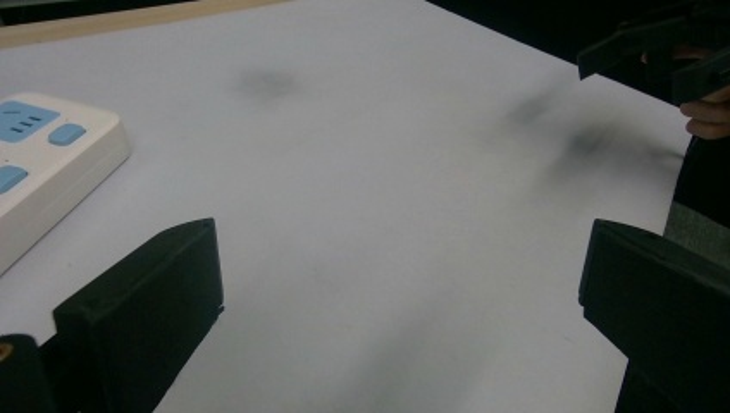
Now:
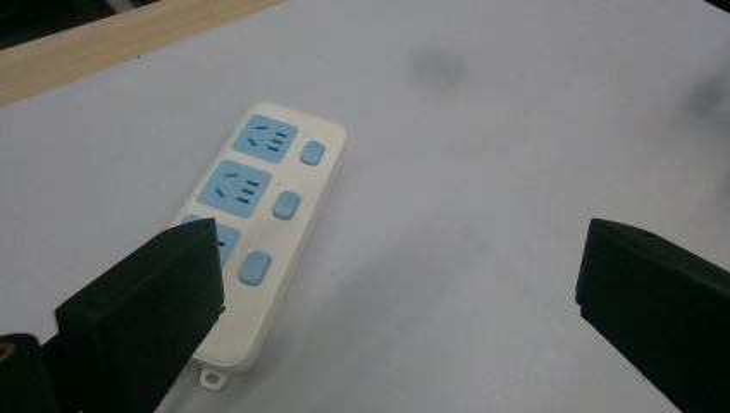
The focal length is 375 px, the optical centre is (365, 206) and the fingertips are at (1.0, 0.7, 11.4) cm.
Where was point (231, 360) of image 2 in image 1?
out of view
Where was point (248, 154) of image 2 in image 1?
out of view
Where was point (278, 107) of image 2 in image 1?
[43, 97]
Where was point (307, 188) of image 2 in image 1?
[41, 165]
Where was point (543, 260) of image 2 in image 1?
[342, 244]
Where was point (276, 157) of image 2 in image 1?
[16, 137]
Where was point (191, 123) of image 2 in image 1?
out of view
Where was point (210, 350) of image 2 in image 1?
out of view
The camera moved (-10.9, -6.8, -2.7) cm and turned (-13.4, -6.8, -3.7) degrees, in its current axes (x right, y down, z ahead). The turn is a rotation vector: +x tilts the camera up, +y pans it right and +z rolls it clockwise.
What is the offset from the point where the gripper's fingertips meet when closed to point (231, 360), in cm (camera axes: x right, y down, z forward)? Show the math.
In image 1: out of view, so can't triangulate
Estimated depth ≈ 18.0 cm
Right of the camera = (x - centre x) × depth / focal length = (231 - 365) × 18.0 / 375 = -6.4 cm
Down from the camera = (y - centre y) × depth / focal length = (360 - 206) × 18.0 / 375 = 7.4 cm
From the fingertips = (right, down, depth) - fingertips = (-6.4, 7.4, 18.0) - (1.0, 0.7, 11.4) = (-7.4, 6.7, 6.6) cm
Between the fingers? no
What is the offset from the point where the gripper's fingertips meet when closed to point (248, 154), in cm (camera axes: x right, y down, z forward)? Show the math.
In image 1: out of view, so can't triangulate
Estimated depth ≈ 23.8 cm
Right of the camera = (x - centre x) × depth / focal length = (248 - 365) × 23.8 / 375 = -7.4 cm
Down from the camera = (y - centre y) × depth / focal length = (154 - 206) × 23.8 / 375 = -3.3 cm
From the fingertips = (right, down, depth) - fingertips = (-7.4, -3.3, 23.8) - (1.0, 0.7, 11.4) = (-8.4, -4.0, 12.4) cm
Between the fingers? no
